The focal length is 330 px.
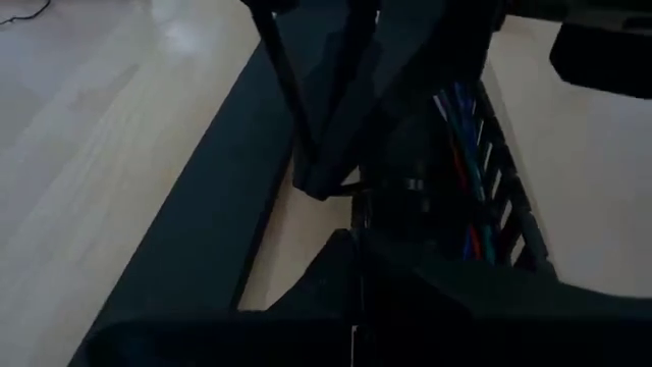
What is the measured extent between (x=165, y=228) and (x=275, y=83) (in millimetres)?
114

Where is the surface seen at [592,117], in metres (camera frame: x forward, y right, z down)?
(0.209, 0.169, -0.044)

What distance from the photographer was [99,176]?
0.17 meters

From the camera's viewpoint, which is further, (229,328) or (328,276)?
(328,276)

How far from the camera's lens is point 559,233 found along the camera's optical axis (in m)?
0.16

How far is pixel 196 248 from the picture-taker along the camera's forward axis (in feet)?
0.47

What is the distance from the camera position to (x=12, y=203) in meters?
0.17

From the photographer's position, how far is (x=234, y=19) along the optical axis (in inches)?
10.86

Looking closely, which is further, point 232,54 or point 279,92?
point 232,54

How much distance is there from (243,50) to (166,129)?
0.09 metres

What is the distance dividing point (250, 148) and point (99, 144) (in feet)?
0.30

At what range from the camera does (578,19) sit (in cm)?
11.6

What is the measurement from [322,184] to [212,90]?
145 millimetres

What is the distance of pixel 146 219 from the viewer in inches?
6.25

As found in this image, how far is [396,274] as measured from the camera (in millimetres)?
71

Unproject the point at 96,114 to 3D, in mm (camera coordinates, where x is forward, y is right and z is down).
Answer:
(204, -145, -45)

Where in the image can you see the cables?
(469, 153)
